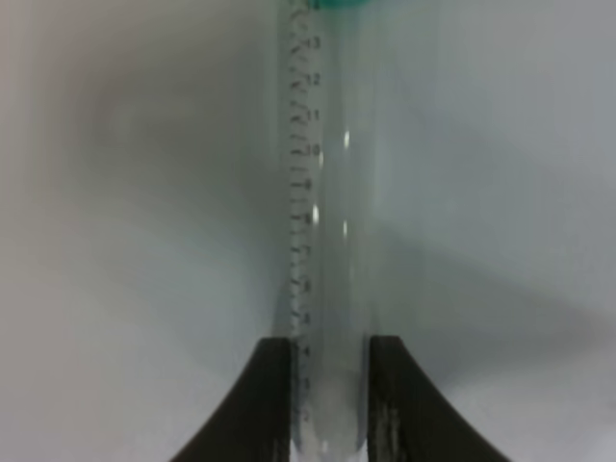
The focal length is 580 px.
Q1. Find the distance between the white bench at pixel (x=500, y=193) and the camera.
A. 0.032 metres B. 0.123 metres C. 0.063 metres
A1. B.

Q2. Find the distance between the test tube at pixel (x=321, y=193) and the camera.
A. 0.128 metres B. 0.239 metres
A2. A.

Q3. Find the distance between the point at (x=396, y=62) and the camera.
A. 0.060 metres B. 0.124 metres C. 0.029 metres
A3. B.

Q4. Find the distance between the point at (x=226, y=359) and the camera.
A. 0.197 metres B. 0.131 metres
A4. B.

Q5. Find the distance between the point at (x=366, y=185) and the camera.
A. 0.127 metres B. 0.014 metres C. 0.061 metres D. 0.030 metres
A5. A.

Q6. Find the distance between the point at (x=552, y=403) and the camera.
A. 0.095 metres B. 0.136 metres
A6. A.

